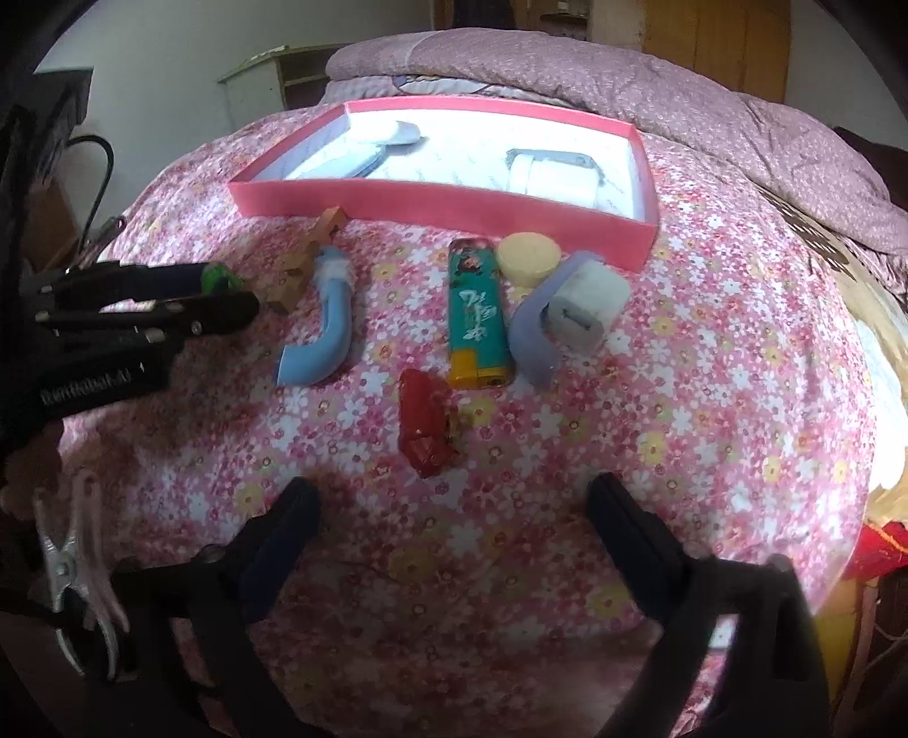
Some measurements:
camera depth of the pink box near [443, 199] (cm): 16.0
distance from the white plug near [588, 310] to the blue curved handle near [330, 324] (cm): 10.2
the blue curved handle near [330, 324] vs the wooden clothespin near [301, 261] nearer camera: blue curved handle
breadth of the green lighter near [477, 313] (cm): 2.2
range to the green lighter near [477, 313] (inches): 5.5
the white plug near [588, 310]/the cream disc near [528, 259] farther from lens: cream disc
